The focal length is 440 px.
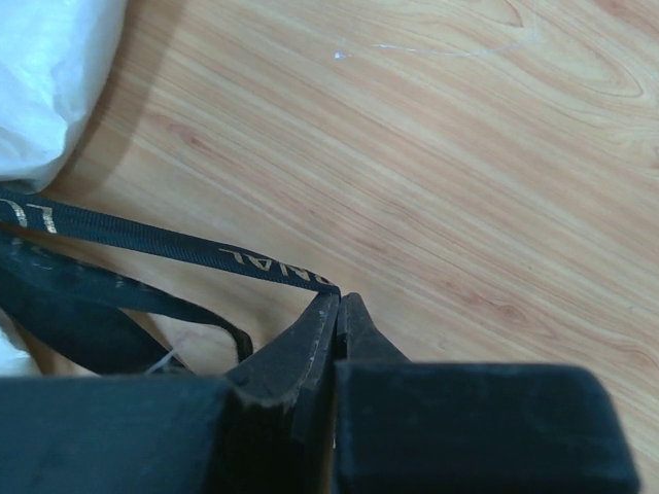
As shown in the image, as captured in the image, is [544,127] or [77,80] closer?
[77,80]

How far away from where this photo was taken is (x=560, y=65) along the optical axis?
0.184 meters

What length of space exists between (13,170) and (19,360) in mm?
65

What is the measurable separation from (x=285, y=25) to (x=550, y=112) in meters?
0.117

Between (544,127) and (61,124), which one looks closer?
(61,124)

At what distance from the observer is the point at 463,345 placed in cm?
17.9

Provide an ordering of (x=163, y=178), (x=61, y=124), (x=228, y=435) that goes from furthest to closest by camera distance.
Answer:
(x=163, y=178) → (x=61, y=124) → (x=228, y=435)

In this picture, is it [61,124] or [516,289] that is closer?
[61,124]

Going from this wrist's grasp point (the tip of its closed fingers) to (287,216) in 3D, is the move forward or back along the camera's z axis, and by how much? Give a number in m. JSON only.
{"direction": "forward", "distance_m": 0.026}

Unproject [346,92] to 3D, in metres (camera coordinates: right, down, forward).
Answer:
(0.007, -0.062, 0.177)

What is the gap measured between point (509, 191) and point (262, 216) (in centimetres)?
10.3

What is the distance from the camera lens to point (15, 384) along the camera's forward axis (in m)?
0.036

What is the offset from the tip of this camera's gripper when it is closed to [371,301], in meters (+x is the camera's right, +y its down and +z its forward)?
(0.013, 0.004, 0.027)

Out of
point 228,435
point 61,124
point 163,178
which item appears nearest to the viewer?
point 228,435

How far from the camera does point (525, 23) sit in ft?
0.600

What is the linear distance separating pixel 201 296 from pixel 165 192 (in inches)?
1.65

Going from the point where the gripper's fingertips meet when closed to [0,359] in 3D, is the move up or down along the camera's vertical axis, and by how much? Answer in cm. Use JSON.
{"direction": "down", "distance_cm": 2.1}

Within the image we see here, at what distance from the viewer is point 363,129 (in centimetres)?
17.8

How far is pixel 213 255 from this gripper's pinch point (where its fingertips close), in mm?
50

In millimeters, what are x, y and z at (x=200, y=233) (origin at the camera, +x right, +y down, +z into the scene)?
(-49, -5, 173)

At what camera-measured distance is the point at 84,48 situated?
15.3cm

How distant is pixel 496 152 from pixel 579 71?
0.054m

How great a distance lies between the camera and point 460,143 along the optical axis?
18.0cm

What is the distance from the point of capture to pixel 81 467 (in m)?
0.031

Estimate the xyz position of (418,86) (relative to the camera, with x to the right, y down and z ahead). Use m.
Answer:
(0.037, -0.066, 0.179)

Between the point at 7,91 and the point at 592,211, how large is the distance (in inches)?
8.85

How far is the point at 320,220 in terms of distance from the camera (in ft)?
0.577
